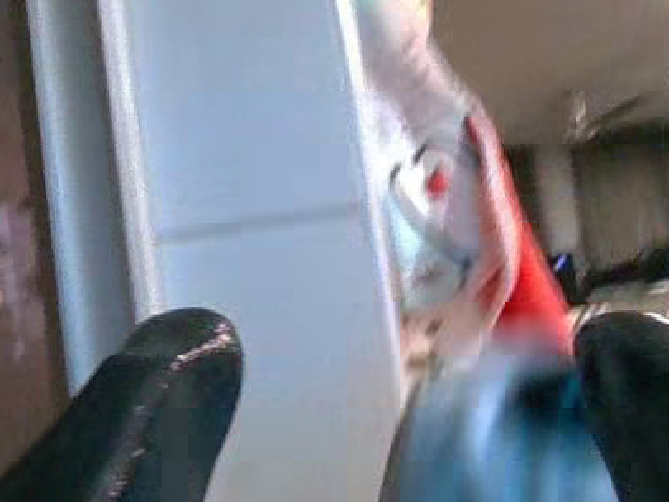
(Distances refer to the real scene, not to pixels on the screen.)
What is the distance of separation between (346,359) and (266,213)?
0.336 feet

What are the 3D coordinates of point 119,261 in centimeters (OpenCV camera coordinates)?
(-12.7, 0.7, 40.3)

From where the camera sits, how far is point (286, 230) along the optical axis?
0.421 metres

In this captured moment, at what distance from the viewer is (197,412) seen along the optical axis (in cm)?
8.3

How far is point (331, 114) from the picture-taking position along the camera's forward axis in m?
0.425

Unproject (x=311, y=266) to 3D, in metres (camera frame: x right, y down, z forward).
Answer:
(-0.014, 0.010, 0.420)

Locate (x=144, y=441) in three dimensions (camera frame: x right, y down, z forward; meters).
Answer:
(-0.019, 0.019, 0.067)

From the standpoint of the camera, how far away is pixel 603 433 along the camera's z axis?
0.297 feet

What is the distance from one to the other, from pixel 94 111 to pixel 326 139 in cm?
14.1

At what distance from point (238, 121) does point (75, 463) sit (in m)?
0.375

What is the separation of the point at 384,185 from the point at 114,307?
216 mm

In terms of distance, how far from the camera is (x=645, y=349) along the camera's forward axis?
3.26 inches

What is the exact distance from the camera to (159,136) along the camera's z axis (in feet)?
1.387

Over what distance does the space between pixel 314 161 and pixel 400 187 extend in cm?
11.1

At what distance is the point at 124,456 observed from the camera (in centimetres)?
6.5

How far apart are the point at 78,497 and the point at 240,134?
0.377 metres

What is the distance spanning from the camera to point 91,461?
0.209 ft

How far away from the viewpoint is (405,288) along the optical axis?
0.513 meters
